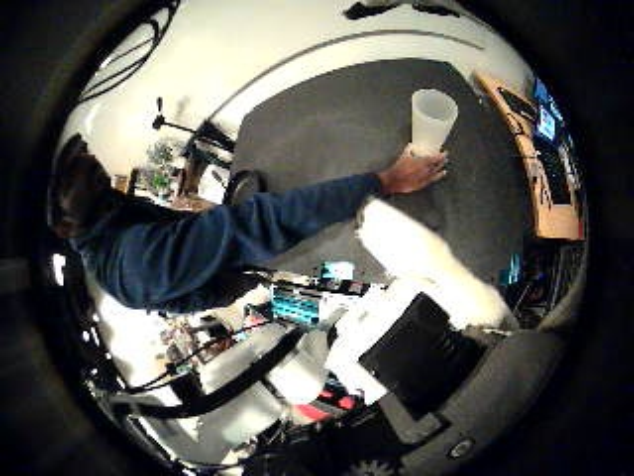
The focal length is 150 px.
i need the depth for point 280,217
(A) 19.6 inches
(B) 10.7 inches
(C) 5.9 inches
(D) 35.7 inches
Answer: B
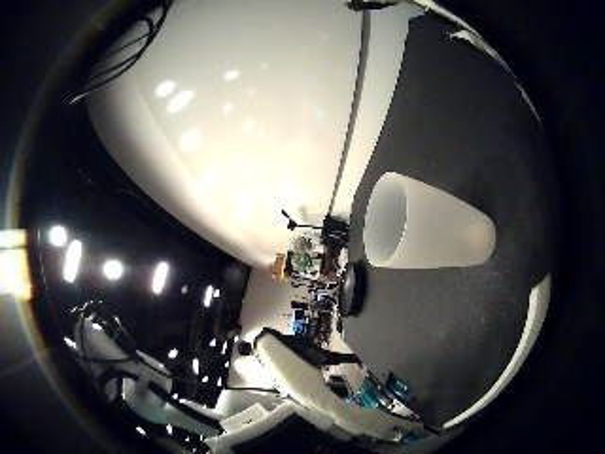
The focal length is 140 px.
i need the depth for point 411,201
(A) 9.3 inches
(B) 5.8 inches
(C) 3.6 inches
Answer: C
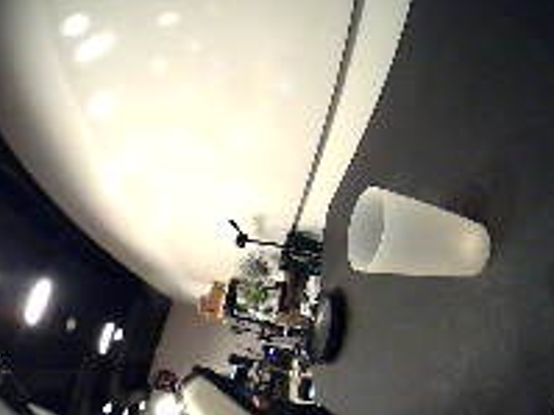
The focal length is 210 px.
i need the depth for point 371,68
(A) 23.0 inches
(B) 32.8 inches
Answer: A
